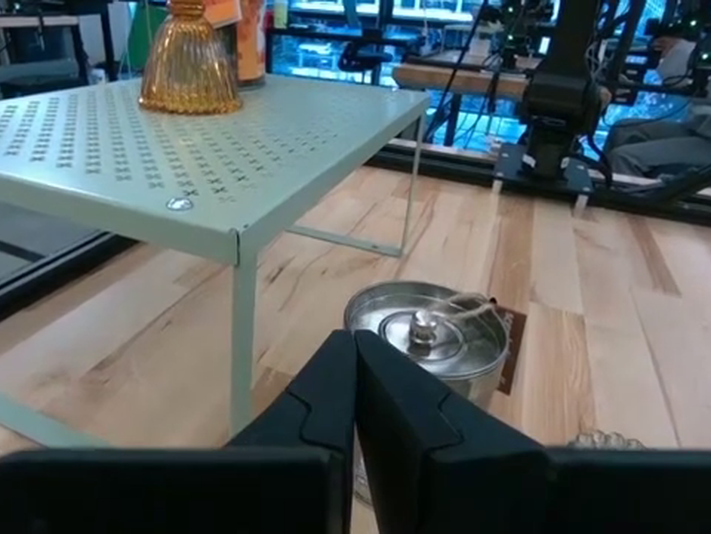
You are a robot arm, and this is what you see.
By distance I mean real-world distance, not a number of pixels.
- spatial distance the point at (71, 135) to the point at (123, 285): 18.6 centimetres
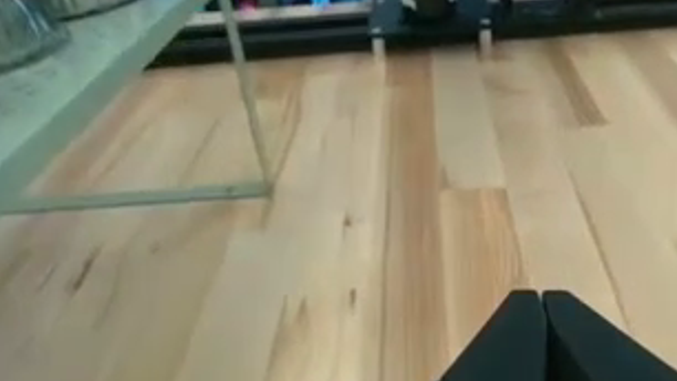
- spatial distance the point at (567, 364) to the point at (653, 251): 33.6 centimetres
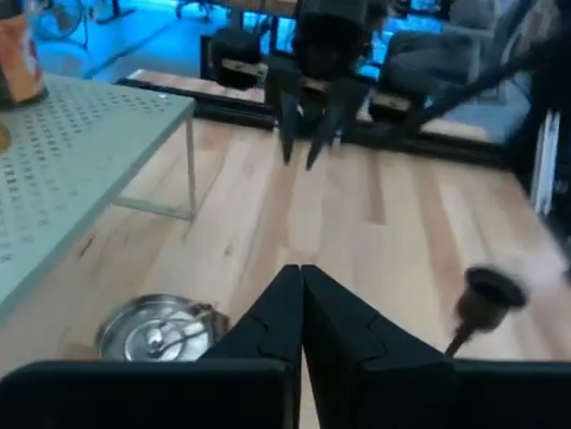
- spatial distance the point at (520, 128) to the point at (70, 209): 68.4 centimetres
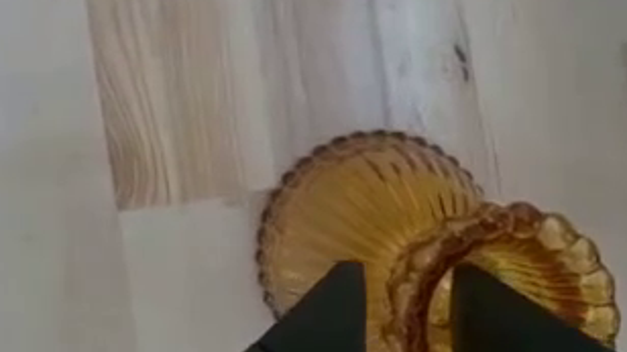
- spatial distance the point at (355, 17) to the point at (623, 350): 12.9 centimetres
